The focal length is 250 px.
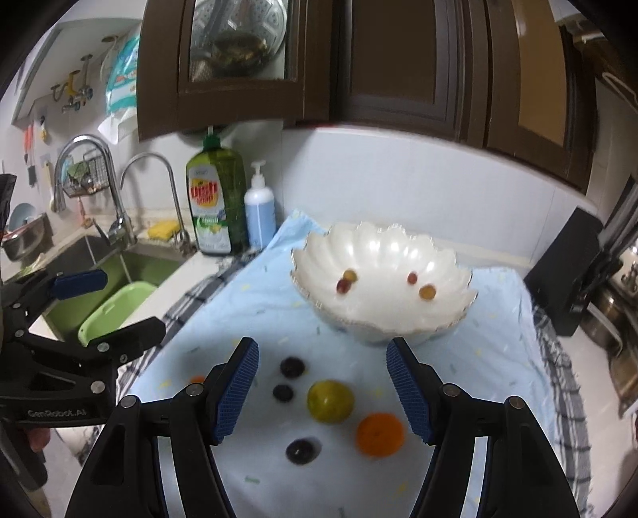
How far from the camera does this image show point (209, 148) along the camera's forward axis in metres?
0.380

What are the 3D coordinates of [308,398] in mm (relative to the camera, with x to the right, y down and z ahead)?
(-14, 125, 224)

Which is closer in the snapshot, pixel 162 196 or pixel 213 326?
pixel 213 326

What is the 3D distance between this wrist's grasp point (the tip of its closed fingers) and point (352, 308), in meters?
0.238

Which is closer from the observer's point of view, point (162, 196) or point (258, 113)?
point (258, 113)

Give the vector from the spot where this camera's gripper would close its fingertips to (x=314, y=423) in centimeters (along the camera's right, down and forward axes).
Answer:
(-1.0, 11.8, 9.2)

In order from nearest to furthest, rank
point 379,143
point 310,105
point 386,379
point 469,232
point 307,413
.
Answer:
point 307,413, point 386,379, point 310,105, point 379,143, point 469,232

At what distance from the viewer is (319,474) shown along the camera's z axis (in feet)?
0.572

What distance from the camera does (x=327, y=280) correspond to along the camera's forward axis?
16.10 inches

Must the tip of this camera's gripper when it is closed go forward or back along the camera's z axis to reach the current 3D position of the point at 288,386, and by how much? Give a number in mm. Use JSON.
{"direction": "forward", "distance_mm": 119}

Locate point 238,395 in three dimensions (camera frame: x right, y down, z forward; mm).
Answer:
(-33, 48, 85)

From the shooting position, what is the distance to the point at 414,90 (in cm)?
42.4

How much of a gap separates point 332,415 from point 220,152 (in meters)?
0.443

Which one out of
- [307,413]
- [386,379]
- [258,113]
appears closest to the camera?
[307,413]

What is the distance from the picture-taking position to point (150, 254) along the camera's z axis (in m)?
0.531

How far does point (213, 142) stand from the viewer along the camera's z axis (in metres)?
0.379

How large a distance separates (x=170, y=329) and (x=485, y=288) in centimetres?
55.4

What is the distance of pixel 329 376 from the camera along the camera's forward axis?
0.271 m

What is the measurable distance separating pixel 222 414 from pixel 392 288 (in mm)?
371

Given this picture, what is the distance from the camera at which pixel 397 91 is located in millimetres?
437

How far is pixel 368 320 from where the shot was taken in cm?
34.2

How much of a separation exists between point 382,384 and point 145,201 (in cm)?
78.5

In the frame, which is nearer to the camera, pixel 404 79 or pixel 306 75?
pixel 306 75

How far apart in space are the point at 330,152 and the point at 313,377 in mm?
383

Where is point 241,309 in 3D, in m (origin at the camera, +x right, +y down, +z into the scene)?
(-0.122, 0.053, 0.354)

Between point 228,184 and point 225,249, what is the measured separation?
0.134 meters

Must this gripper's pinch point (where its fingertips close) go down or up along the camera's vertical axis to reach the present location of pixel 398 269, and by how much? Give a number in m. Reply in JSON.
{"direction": "up", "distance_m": 0.045}
